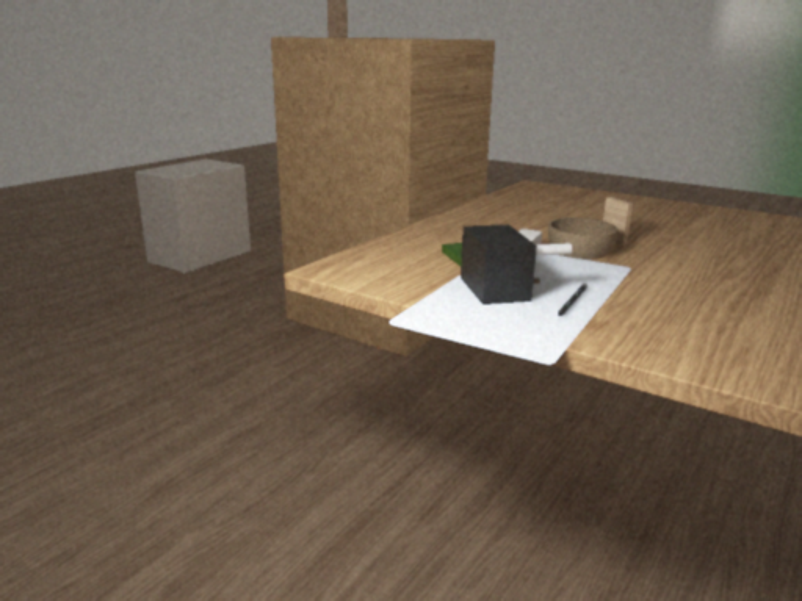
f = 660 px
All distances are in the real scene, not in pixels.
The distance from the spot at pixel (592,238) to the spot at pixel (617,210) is 6 in.
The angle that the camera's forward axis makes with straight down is 68°.
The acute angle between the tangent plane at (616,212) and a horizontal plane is 90°.
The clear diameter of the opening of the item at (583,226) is 5 in.
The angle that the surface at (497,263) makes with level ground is 90°.
